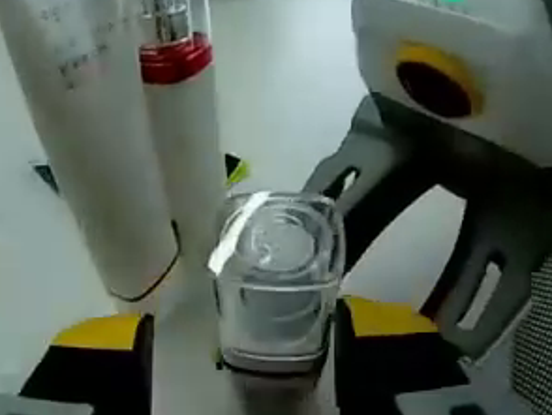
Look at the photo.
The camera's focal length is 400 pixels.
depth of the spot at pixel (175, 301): 205 millimetres
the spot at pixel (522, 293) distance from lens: 105 millimetres
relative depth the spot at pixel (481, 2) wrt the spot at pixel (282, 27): -541 millimetres
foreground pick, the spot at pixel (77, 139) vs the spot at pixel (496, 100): the spot at pixel (496, 100)
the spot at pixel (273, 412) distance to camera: 166 millimetres
